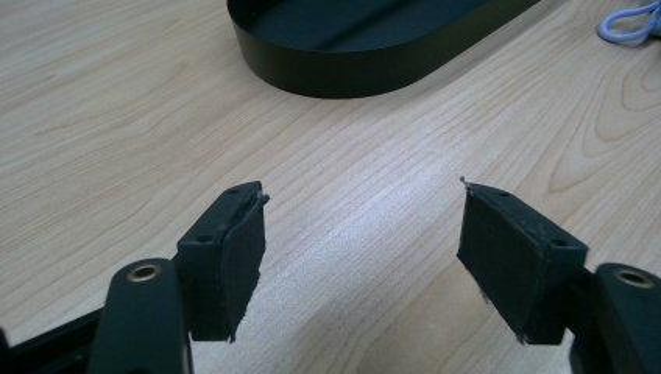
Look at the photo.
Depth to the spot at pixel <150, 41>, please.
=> 25.4 centimeters
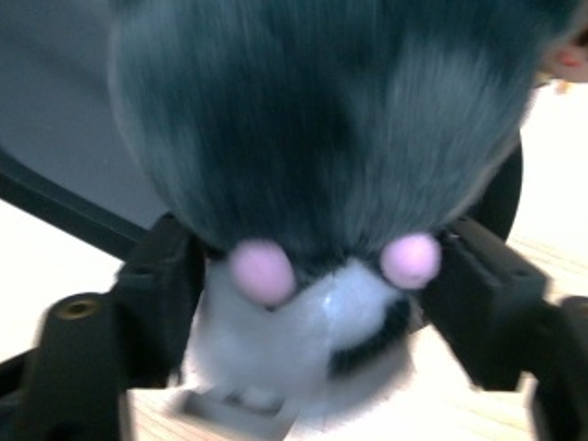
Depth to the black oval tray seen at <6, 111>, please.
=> 19.2 centimeters
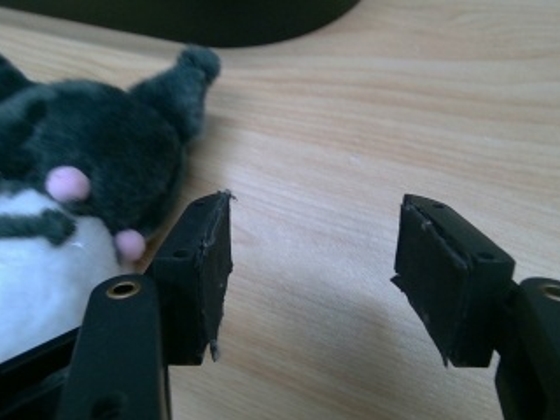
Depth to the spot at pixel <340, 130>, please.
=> 16.2 centimeters
